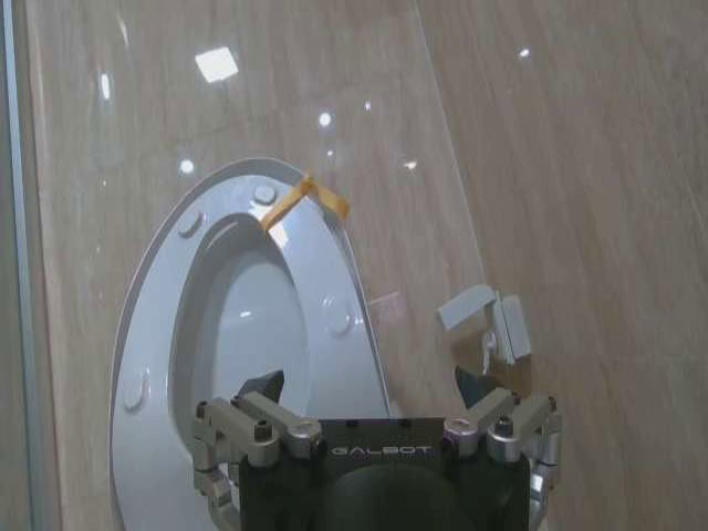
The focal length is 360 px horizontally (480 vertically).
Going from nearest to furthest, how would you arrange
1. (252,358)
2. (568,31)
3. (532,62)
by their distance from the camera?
1. (568,31)
2. (532,62)
3. (252,358)

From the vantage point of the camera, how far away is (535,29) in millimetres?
468

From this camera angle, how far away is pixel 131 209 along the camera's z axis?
890mm

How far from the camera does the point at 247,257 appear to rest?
60.4 cm

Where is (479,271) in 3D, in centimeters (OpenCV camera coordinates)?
(27.5, -0.1, 79.8)

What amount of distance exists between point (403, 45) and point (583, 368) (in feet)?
2.36

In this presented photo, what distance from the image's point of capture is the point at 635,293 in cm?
38.2

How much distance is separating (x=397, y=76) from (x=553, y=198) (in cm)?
53.3

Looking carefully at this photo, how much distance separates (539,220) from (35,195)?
114.7cm

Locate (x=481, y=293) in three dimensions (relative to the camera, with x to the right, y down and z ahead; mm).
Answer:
(249, 32, 709)

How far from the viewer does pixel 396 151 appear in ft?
2.86

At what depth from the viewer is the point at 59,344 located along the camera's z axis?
84.4 centimetres

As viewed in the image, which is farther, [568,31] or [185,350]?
[185,350]

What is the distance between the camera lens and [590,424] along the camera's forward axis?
513 millimetres

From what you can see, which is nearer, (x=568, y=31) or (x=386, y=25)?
(x=568, y=31)

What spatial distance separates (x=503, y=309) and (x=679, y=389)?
0.33 meters

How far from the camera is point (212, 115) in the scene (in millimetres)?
917

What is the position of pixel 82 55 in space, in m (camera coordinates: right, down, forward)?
(-0.746, -0.441, 0.963)

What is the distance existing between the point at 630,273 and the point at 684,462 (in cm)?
15.1

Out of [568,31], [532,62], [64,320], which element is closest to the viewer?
[568,31]

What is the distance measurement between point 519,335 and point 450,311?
0.13m

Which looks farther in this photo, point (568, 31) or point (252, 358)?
point (252, 358)

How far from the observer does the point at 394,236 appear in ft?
2.75
